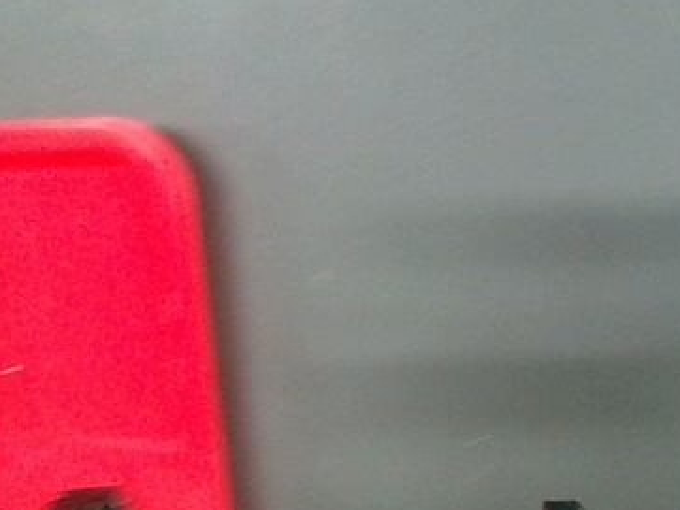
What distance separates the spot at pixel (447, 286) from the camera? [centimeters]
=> approximately 35.7 cm
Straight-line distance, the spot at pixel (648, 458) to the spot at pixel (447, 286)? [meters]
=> approximately 0.142 m
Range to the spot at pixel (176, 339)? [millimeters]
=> approximately 372 mm
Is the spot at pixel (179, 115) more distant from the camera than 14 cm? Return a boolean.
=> true
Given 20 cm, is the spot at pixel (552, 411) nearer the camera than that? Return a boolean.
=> false
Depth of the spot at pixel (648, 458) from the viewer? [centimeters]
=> approximately 37.0 cm
